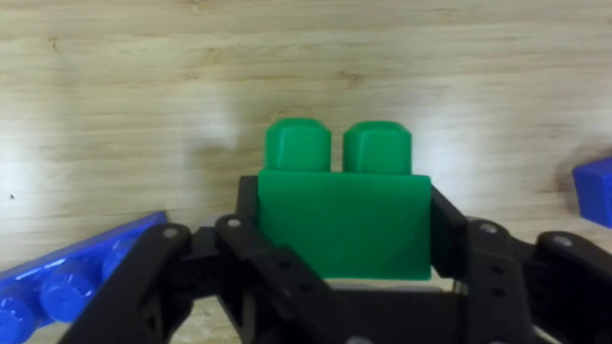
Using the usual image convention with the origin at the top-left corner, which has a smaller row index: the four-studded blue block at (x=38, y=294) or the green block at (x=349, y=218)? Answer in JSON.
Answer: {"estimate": "the green block"}
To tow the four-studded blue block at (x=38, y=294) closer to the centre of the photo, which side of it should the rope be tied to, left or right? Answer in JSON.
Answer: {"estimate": "right"}
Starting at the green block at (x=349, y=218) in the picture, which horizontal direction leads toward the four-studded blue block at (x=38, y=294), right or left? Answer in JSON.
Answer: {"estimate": "left"}
